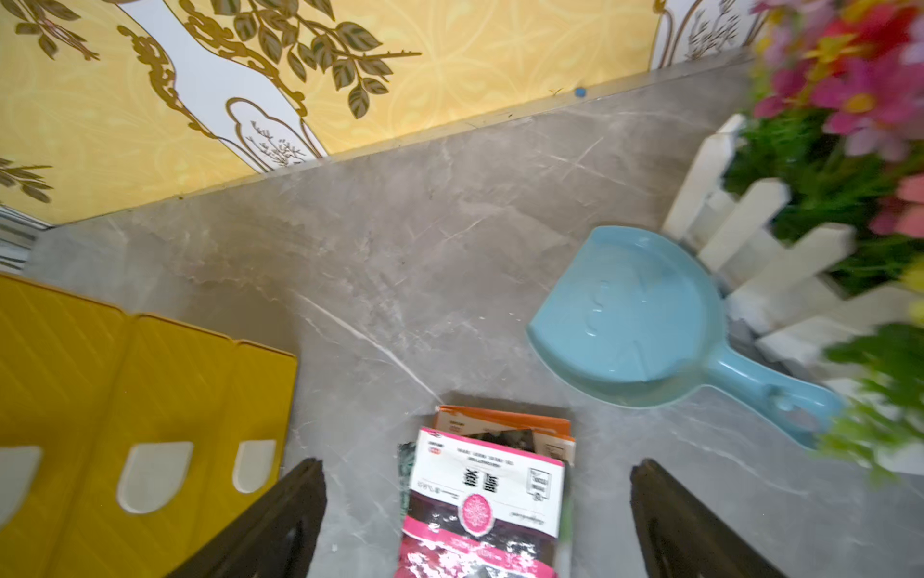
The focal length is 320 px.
jaws-to-seed bags near (487, 493) translation (centimeters; count left and up and forward as positive): (-1, -14, 9)
the blue scoop near (635, 325) ahead of fingertips along the approach axis (centimeters): 18
the blue scoop near (635, 325) side relative to gripper (left/right): right
